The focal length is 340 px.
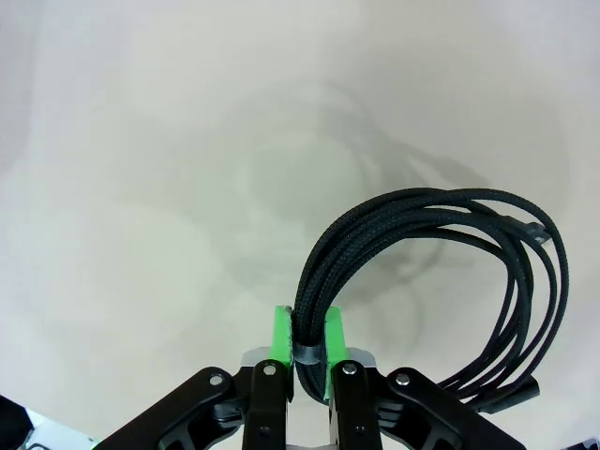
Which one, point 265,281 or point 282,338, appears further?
point 265,281

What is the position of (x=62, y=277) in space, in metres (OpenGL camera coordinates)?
(-0.204, -0.037, -0.239)

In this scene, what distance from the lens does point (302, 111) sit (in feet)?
0.650

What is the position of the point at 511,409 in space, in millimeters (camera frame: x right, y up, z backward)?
(222, -184, -275)

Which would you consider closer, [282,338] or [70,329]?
[282,338]

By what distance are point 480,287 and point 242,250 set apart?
0.179 metres

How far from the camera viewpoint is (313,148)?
205 millimetres

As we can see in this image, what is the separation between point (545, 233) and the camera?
149 millimetres

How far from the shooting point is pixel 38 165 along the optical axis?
0.688 feet

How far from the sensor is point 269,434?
0.082 m

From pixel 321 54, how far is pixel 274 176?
3.24 inches

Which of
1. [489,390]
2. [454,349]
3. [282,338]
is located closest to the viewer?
[282,338]

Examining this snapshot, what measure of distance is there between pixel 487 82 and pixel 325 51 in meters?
0.110

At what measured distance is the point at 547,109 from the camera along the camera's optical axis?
0.189m

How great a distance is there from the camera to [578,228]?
0.705 feet

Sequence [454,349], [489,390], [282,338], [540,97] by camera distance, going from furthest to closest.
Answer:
[454,349] > [540,97] > [489,390] > [282,338]

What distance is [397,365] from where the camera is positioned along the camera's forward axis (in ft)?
0.833

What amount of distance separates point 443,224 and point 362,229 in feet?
0.125

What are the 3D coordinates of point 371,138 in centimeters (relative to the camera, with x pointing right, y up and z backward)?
(4.4, 6.0, -20.2)

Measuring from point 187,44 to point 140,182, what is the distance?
0.098 metres

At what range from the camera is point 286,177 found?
0.211 metres

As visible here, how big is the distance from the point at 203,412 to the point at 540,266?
0.261 m

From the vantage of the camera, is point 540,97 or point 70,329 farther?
point 70,329
